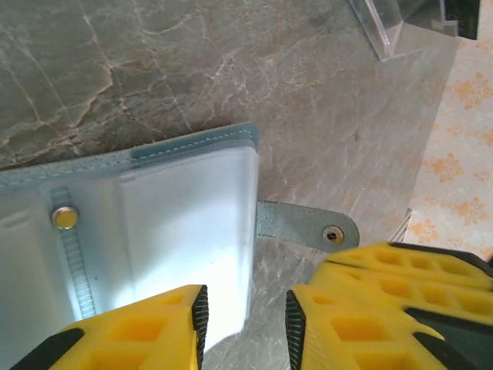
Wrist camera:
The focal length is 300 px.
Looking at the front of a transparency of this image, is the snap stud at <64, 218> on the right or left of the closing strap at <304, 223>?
Left
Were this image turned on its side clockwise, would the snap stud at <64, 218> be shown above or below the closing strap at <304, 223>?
Above
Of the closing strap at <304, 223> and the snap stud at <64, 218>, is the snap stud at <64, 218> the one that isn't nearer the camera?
No
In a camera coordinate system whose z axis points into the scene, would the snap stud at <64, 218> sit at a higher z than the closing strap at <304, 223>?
No
